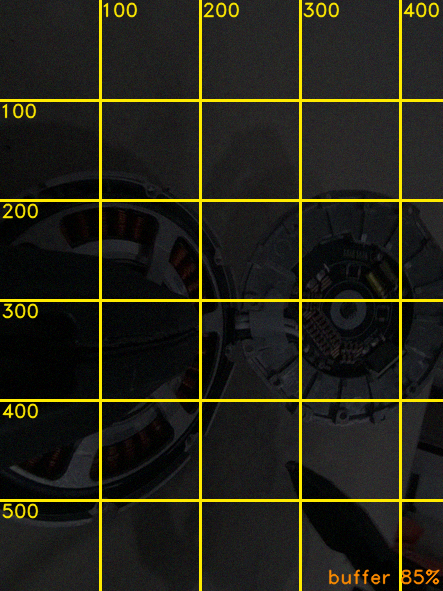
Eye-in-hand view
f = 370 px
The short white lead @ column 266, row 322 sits one hundred thirty-five millimetres from the camera.
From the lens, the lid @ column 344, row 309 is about one hundred forty-four millimetres away.
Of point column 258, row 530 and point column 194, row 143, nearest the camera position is point column 194, row 143.
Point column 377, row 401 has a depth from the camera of one hundred forty-one millimetres.
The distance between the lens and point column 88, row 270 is sixty-three millimetres.
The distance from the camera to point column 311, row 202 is one hundred thirty-seven millimetres.
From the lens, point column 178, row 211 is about one hundred fifteen millimetres away.
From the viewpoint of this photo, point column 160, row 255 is one hundred nine millimetres away.
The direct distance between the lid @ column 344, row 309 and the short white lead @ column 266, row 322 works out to thirty-four millimetres.
